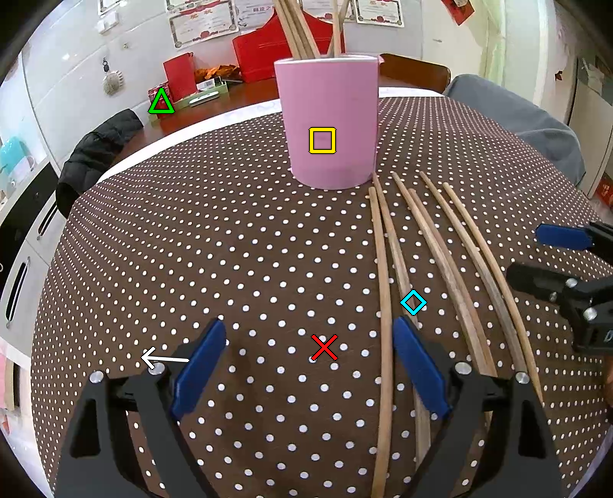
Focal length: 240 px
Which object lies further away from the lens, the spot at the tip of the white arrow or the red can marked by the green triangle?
the red can marked by the green triangle
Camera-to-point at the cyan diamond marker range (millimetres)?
124mm
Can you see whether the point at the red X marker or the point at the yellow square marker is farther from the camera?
the point at the yellow square marker
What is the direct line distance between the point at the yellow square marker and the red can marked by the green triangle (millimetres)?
684mm
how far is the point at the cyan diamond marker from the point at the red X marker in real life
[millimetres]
56mm
